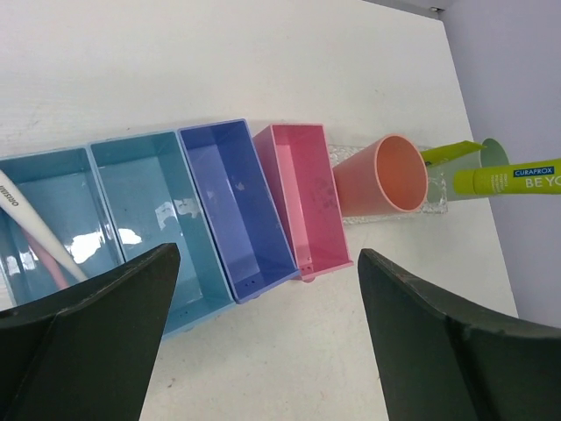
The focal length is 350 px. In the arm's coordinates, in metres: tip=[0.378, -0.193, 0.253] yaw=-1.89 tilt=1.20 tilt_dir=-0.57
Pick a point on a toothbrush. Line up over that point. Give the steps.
Toothbrush: at (14, 203)
Spot straight below the gripper: (148, 278)
Offset right in the picture ≈ -0.110 m
Offset up in the picture ≈ 0.044 m
Picture right, in the arm's axes = (cos(yaw), sin(yaw)) = (cos(-1.89), sin(-1.89)) = (-0.314, -0.949)
Picture up, in the arm's axes = (-sin(yaw), cos(yaw)) = (0.949, -0.314)
Move = offset right × picture right + offset up × picture up = -0.110 × (-0.314, -0.949) + 0.044 × (0.949, -0.314) = (0.076, 0.091) m
Goal = tip + move = (0.378, -0.193) + (0.076, 0.091) = (0.454, -0.102) m
Distance to move = √(0.076² + 0.091²) = 0.119 m
Lined up before the move (within 0.02 m)? 0.119 ≥ 0.02, so no
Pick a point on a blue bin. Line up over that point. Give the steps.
Blue bin: at (258, 260)
Spot straight below the gripper: (148, 278)
Offset right in the picture ≈ 0.119 m
Offset up in the picture ≈ 0.026 m
Picture right, in the arm's axes = (cos(yaw), sin(yaw)) = (cos(-1.89), sin(-1.89)) = (-0.314, -0.949)
Picture up, in the arm's axes = (-sin(yaw), cos(yaw)) = (0.949, -0.314)
Move = offset right × picture right + offset up × picture up = 0.119 × (-0.314, -0.949) + 0.026 × (0.949, -0.314) = (-0.013, -0.121) m
Goal = tip + move = (0.378, -0.193) + (-0.013, -0.121) = (0.365, -0.314) m
Distance to move = √((-0.013)² + (-0.121)²) = 0.122 m
Lined up before the move (within 0.02 m)? 0.122 ≥ 0.02, so no
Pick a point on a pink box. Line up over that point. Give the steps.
Pink box: at (293, 153)
Spot straight below the gripper: (148, 278)
Offset right in the picture ≈ 0.160 m
Offset up in the picture ≈ 0.168 m
Picture right, in the arm's axes = (cos(yaw), sin(yaw)) = (cos(-1.89), sin(-1.89)) = (-0.314, -0.949)
Picture up, in the arm's axes = (-sin(yaw), cos(yaw)) = (0.949, -0.314)
Move = offset right × picture right + offset up × picture up = 0.160 × (-0.314, -0.949) + 0.168 × (0.949, -0.314) = (0.109, -0.205) m
Goal = tip + move = (0.378, -0.193) + (0.109, -0.205) = (0.487, -0.398) m
Distance to move = √(0.109² + (-0.205)²) = 0.232 m
Lined up before the move (within 0.02 m)? 0.232 ≥ 0.02, so no
